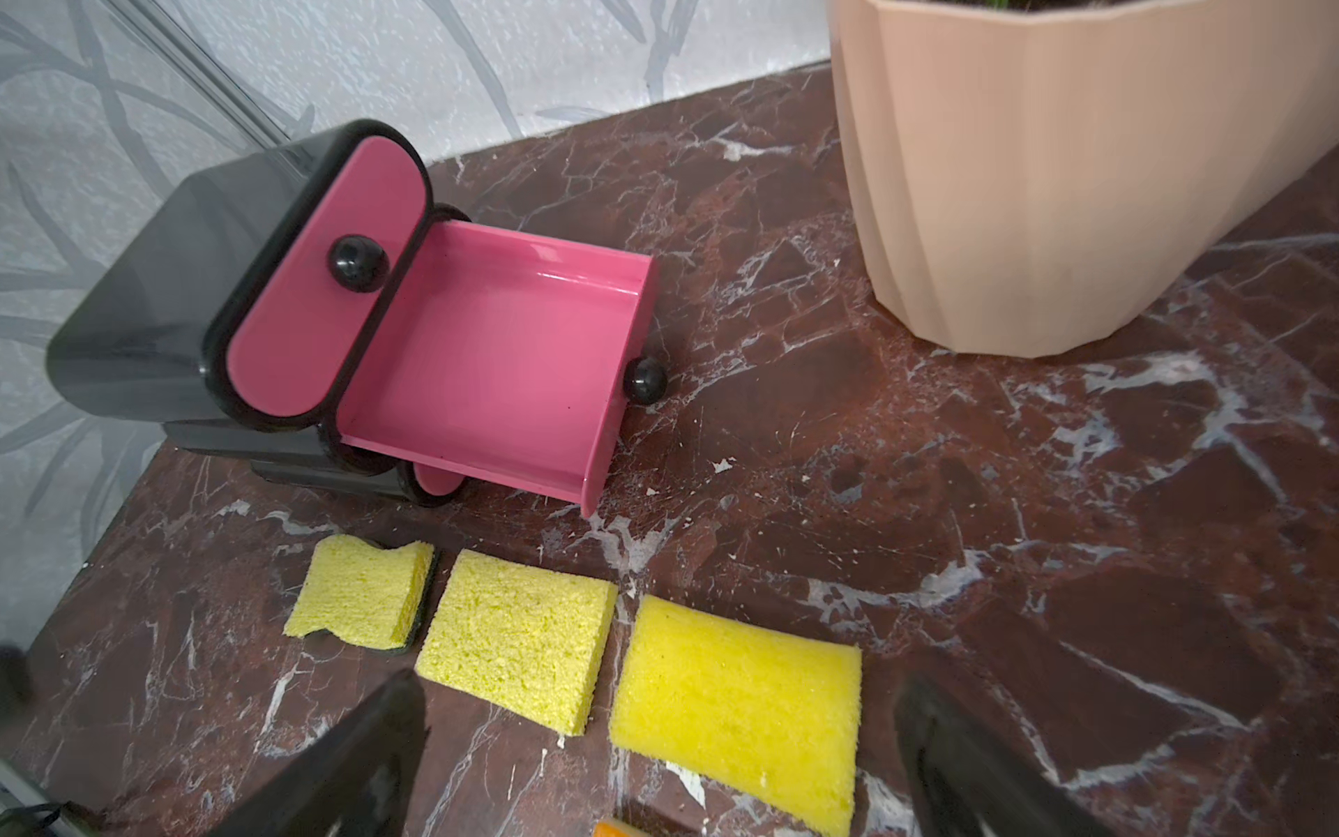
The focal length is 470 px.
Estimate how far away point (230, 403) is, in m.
0.23
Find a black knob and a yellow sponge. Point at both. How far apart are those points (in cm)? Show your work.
Black knob: pixel (360, 266), depth ≈ 26.4 cm
Yellow sponge: pixel (736, 702), depth ≈ 22.8 cm
Gap across the image ≈ 29.2 cm
Depth gap = 26.4 − 22.8 = 3.6 cm
Distance = √(gap across the image² + depth gap²) = √(29.2² + 3.6²) = 29.4 cm
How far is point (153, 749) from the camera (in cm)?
36.9
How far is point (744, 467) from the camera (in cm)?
30.0
